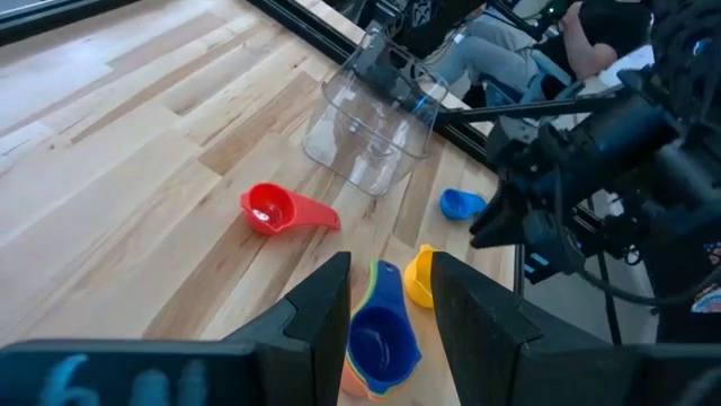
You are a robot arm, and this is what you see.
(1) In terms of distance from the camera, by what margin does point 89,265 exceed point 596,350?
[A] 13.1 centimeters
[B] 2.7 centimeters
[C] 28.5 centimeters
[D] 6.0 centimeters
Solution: C
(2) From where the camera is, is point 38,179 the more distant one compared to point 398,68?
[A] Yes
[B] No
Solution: B
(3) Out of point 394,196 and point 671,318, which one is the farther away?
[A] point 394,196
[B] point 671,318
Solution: B
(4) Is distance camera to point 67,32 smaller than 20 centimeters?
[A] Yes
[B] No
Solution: B
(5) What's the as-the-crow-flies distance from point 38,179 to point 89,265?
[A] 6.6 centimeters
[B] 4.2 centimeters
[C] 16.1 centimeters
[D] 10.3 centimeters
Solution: D
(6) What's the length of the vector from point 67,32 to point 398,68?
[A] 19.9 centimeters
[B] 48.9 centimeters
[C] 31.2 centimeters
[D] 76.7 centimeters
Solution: B
